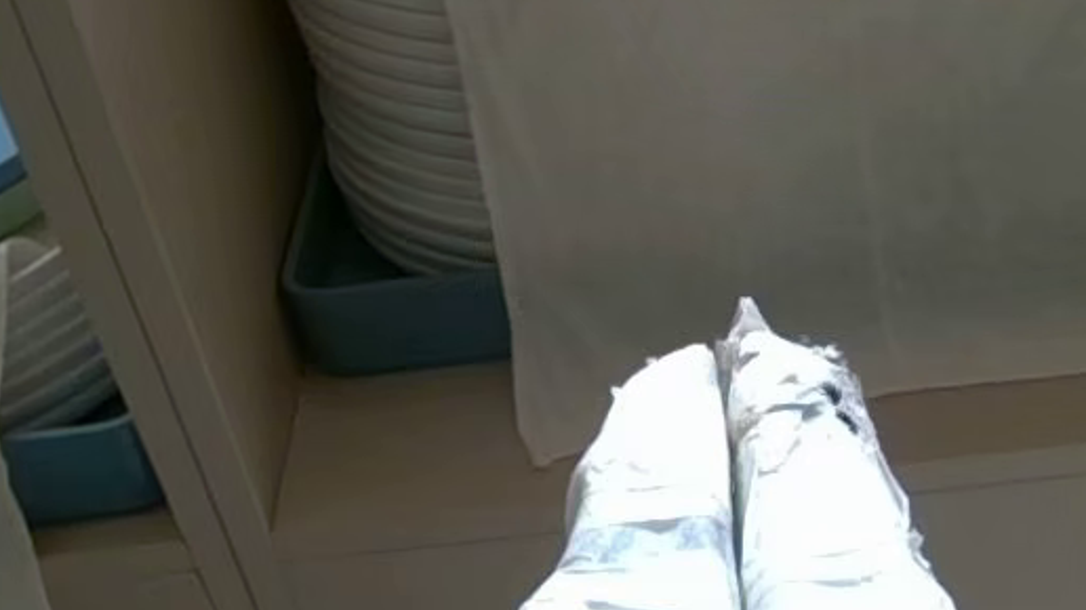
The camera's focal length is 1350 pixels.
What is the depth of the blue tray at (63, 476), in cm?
49.3
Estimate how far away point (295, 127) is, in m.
0.55
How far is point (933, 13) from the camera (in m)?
0.46
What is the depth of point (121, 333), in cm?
42.4
